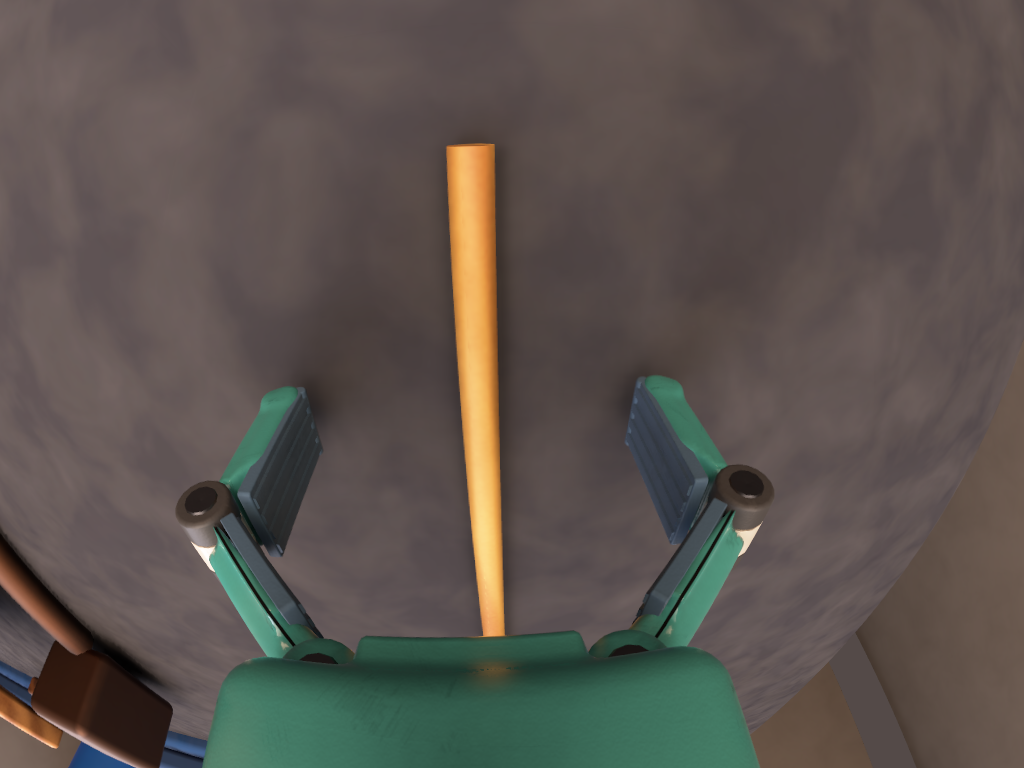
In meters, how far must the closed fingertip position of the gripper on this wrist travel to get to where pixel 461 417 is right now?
0.01

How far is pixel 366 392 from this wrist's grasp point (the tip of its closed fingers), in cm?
3.5

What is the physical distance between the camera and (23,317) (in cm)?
10.8

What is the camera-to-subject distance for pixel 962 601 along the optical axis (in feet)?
3.41

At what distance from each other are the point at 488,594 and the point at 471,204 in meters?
0.16

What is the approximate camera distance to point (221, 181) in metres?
0.10

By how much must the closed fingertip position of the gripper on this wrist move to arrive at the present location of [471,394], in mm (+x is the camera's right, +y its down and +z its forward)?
(1, -6, -6)

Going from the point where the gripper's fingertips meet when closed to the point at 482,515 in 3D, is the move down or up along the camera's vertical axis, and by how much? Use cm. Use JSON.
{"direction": "down", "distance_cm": 3.8}

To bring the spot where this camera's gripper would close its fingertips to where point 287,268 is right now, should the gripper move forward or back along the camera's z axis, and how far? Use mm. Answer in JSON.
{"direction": "back", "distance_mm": 20}

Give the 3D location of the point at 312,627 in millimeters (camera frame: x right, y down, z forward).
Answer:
(-38, 47, 74)

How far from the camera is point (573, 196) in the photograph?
0.369ft

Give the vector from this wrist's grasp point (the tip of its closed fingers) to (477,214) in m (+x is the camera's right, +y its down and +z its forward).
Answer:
(0.004, -0.049, -0.033)

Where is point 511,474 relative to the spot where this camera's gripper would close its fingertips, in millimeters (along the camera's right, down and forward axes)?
(12, 24, 28)

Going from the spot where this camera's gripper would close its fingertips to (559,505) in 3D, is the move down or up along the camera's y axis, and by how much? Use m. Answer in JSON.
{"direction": "down", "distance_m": 0.038}

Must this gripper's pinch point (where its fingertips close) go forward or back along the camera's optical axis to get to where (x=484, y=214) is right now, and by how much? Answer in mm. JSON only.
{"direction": "back", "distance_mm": 32}

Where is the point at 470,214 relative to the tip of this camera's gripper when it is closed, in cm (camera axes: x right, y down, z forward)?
(0.2, -4.9, -3.3)

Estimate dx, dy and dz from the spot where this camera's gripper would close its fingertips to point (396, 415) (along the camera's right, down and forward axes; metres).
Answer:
(-0.025, 0.001, 0.010)

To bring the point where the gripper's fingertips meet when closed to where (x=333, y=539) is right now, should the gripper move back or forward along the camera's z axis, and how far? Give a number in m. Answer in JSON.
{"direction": "forward", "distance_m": 0.043}
